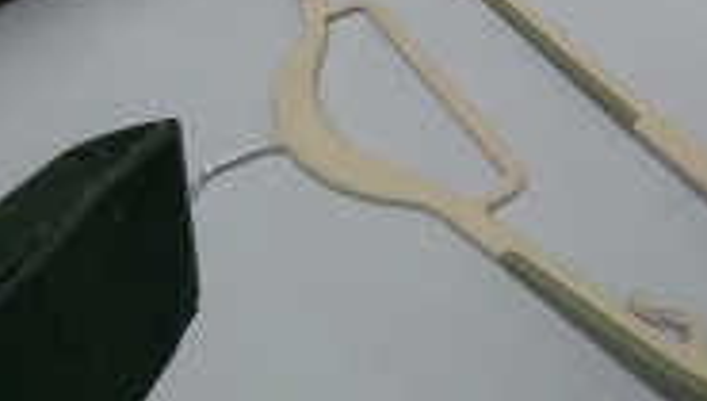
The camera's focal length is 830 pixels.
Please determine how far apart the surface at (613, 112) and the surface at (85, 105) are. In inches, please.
9.0 inches

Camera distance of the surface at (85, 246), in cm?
8.0 centimeters

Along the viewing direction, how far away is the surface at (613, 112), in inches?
12.4 inches

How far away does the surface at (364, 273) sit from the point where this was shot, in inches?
11.3 inches

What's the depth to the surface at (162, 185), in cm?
9.2 centimeters

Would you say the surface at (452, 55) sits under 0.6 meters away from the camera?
yes

